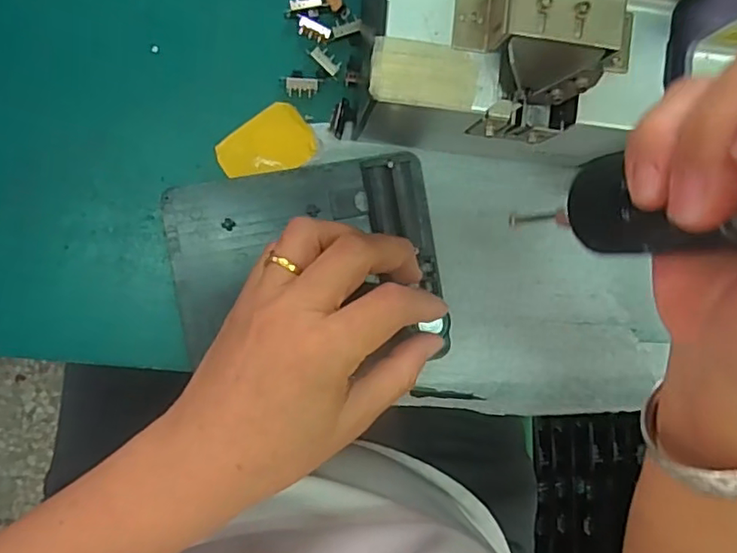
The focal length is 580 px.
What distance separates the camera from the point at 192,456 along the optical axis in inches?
9.27

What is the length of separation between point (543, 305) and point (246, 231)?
165 millimetres

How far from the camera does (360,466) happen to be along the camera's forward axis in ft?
1.381

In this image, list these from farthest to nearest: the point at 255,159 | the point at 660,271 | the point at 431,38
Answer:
the point at 255,159
the point at 431,38
the point at 660,271

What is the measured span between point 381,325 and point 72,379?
36.8 cm

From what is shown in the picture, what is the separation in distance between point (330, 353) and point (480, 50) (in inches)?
5.28

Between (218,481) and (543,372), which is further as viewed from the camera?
(543,372)

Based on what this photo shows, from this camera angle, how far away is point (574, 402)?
0.318 meters

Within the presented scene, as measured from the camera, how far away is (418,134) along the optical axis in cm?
30.3

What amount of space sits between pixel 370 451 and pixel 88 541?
0.247 metres

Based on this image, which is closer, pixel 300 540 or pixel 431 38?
pixel 431 38

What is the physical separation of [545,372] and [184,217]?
20.9 cm

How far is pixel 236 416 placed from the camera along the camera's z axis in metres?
0.234

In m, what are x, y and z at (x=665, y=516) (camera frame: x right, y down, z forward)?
(0.124, 0.100, 0.242)

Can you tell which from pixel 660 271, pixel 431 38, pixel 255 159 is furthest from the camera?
pixel 255 159

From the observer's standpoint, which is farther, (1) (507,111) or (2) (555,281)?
(2) (555,281)

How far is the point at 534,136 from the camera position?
0.253m

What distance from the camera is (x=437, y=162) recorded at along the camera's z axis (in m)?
0.308

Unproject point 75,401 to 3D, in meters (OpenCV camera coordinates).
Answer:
(-0.253, 0.108, 0.496)

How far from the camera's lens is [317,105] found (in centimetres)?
30.1

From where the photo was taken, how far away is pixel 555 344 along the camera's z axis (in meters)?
0.319

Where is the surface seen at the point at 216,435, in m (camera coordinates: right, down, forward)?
(-0.062, 0.065, 0.235)

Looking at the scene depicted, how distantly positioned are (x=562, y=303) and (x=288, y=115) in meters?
0.179
